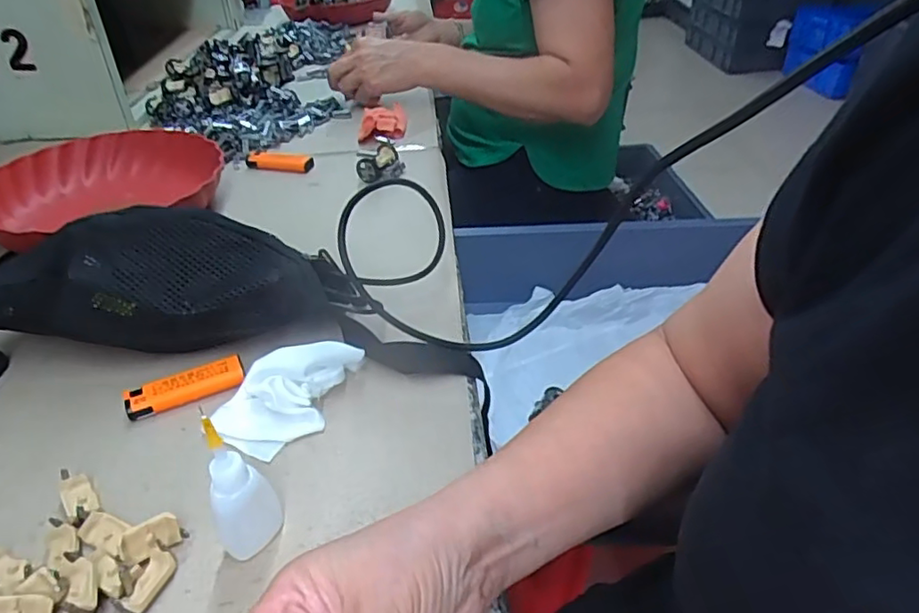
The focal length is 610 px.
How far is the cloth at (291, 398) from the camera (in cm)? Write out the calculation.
Edges: (338, 341), (247, 455)
Real size ≈ 9.6 cm
Size in the image = √((338 - 247)² + (455 - 341)²) = 146 px
Depth = focal length · real size / size in the image = 610 · 9.6 / 146 = 40.1 cm
